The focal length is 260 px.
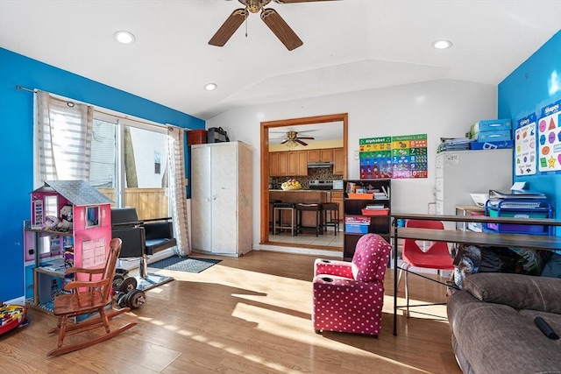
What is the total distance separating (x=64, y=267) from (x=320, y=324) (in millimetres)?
2350

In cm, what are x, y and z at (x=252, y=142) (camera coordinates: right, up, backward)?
(-52, 81, -468)

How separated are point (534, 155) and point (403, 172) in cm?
142

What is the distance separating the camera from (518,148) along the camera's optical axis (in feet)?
9.02

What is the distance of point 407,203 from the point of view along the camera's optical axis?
3.72 m

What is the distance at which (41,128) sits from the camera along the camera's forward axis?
2547 mm

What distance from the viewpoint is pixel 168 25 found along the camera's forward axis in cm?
252

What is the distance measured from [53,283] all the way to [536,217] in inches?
181

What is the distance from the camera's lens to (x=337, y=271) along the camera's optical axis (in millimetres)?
2352

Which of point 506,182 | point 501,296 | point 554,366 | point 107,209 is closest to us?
point 554,366

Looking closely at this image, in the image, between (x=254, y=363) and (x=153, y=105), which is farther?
(x=153, y=105)

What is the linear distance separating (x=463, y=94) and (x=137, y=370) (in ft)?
14.7

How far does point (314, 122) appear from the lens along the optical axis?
4.30 meters

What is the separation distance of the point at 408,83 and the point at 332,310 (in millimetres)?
3288

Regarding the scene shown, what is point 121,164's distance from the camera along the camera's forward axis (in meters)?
3.51

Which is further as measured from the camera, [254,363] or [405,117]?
[405,117]

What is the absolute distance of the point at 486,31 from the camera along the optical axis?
2.29 m

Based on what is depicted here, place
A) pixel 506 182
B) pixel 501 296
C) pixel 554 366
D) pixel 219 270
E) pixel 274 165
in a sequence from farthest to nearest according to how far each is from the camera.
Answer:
pixel 274 165, pixel 219 270, pixel 506 182, pixel 501 296, pixel 554 366

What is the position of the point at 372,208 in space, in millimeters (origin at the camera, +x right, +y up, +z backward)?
(1319, -300, -3686)

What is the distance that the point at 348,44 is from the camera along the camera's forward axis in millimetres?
3082

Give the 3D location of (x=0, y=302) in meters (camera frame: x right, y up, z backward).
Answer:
(-2.40, -0.99, -2.21)

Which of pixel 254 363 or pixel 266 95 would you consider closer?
pixel 254 363

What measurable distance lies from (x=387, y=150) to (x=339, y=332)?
2.67 m
